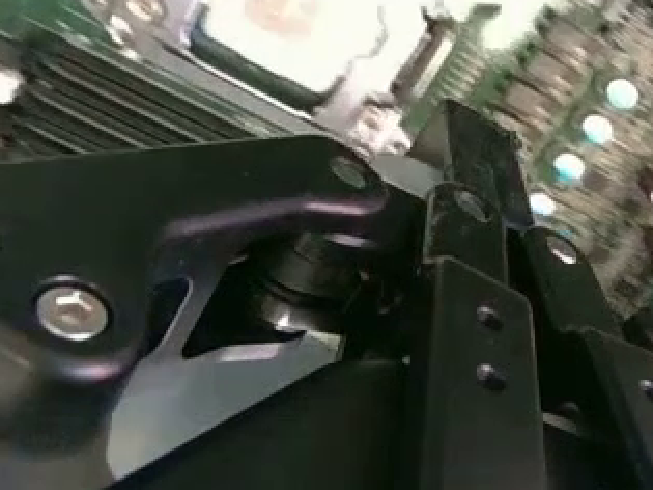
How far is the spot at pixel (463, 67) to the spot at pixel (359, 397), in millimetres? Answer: 164 millimetres
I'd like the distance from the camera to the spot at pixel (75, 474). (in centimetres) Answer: 7 centimetres
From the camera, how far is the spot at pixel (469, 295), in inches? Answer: 4 inches
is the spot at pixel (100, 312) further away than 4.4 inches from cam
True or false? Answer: False
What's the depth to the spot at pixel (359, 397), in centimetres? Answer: 9 centimetres
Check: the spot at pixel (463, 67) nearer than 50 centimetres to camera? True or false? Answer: True
